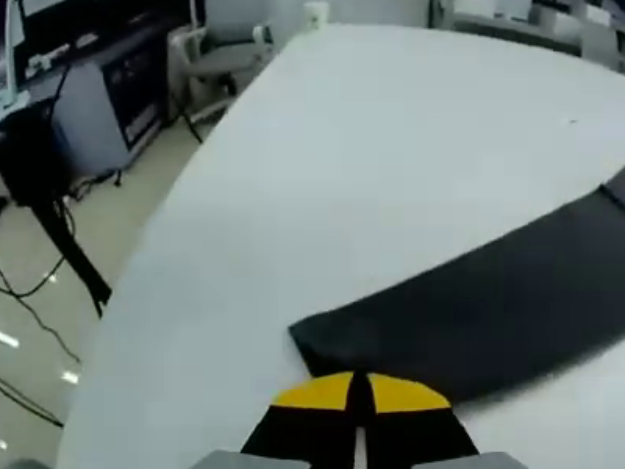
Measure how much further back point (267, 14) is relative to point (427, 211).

About 150.1 cm.

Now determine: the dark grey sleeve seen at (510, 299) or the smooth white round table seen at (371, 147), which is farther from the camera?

The smooth white round table.

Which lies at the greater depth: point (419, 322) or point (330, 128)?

Point (330, 128).

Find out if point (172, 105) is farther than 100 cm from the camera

Yes.

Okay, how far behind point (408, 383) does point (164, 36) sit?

About 164.0 cm.

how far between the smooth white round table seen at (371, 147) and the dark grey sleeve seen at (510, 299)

About 19.4 cm.

